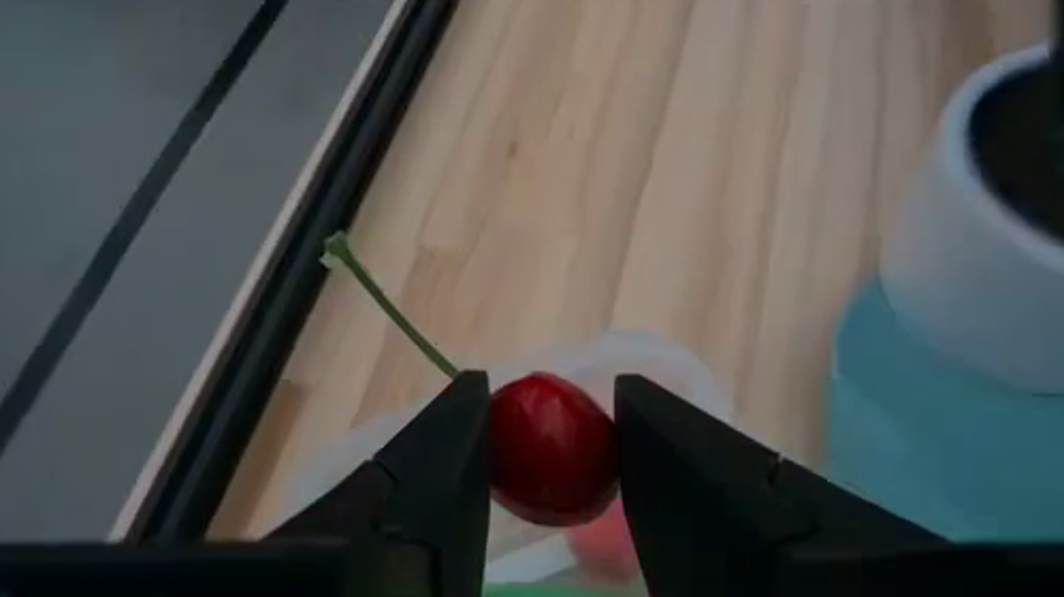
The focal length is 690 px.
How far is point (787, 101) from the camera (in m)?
0.324
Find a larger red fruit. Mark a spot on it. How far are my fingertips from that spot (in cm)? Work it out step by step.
Where the fingertips would meet: at (555, 414), depth: about 11.0 cm
Larger red fruit: at (555, 444), depth: about 10.0 cm
Forward = object depth - fingertip depth = 10.0 - 11.0 = -1.0 cm
Right of the fingertips: about -0.1 cm
Down from the fingertips: about 0.3 cm
Straight-line distance = sqrt(forward^2 + right^2 + down^2) = sqrt((-1.0)^2 + (-0.1)^2 + 0.3^2) = 1.0 cm
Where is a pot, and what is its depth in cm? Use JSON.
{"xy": [1048, 314], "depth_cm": 20.2}
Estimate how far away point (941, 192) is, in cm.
21.8
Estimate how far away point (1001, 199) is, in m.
0.201
